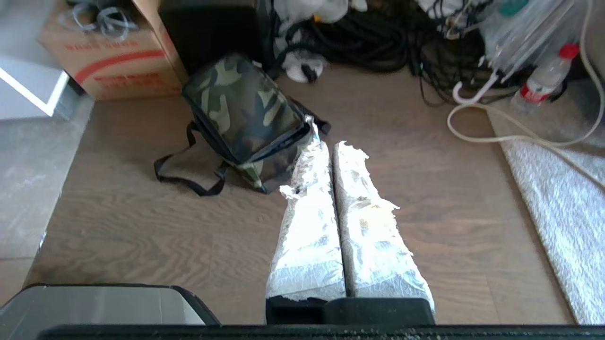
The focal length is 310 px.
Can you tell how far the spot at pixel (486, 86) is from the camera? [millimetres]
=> 821 millimetres
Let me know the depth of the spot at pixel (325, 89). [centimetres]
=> 94.3 centimetres
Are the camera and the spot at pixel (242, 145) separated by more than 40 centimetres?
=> Yep
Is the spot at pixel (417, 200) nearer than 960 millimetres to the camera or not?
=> Yep
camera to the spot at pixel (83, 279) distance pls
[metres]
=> 0.710 metres
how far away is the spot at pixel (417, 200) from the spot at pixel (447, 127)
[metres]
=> 0.247 metres
